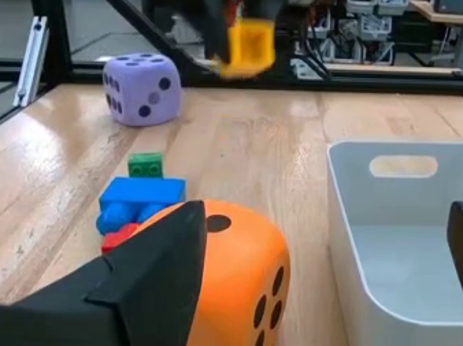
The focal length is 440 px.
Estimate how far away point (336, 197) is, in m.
0.29
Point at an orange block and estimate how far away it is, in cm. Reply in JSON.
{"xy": [245, 283], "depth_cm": 21.8}
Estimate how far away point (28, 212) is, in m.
0.39
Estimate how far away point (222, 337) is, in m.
0.21
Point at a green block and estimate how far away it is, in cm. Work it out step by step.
Location: (144, 163)
Edge pixels: (128, 165), (162, 165)
Apparent size = 162 - 128 = 34 px
Actual size ≈ 3.1 cm
Distance = focal length · actual size / apparent size = 440 · 3.1 / 34 = 40.1 cm
